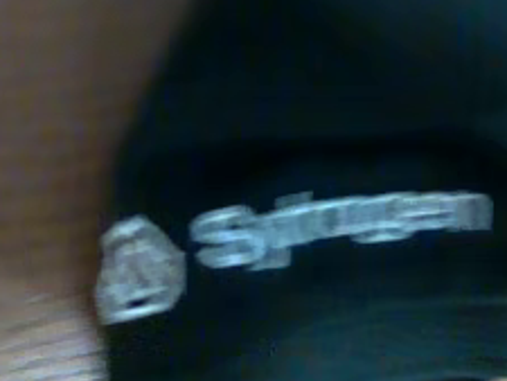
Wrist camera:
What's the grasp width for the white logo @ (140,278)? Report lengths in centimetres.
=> 1.3
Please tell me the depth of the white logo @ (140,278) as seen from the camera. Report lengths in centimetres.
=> 12.1
